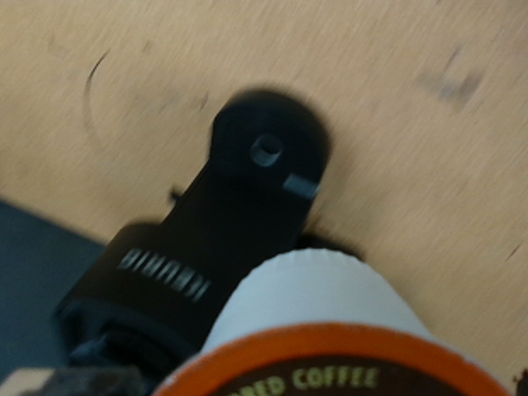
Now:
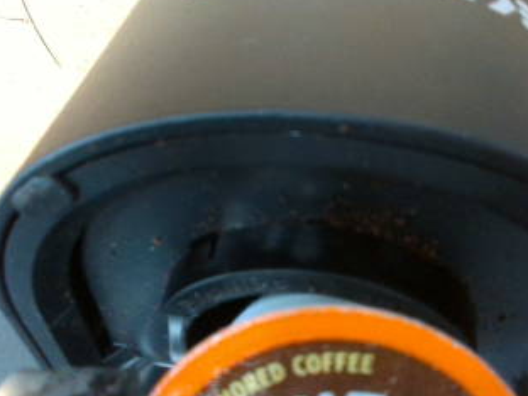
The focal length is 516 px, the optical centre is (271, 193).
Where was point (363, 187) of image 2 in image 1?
[141, 327]
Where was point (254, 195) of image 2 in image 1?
[118, 320]
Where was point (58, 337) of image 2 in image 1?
[61, 336]
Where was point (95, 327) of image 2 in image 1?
[73, 335]
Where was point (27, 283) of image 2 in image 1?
[58, 322]
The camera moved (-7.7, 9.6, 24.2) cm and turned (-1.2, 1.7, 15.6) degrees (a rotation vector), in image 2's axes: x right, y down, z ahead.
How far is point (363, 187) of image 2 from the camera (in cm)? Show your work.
Match in image 1: (141, 327)
Lens distortion: small
With the camera's turn undone = (141, 327) rotated by (1.2, -1.7, -15.6) degrees = (165, 349)
Disparity in x = 165 - 363 = -198 px
Pixels from centre = 165 - 271 = -106 px
Depth = (focal length * move right - pixels from centre * move ahead) / disparity = (516 * (-7.7) - (-106) * 24.2) / (-198) = (-3973.2 - (-2565.2)) / (-198) = -1408 / (-198) = 7.1 cm
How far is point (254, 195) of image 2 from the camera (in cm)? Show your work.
Match in image 1: (118, 320)
Lens distortion: small
With the camera's turn undone = (118, 320) rotated by (1.2, -1.7, -15.6) degrees = (141, 348)
Disparity in y = 348 - 195 = 153 px
Pixels from centre = 348 - 193 = 155 px
Depth = (focal length * move down - pixels from centre * move ahead) / disparity = (516 * 9.6 - 155 * 24.2) / 153 = (4953.6 - 3751) / 153 = 1202.6 / 153 = 7.9 cm
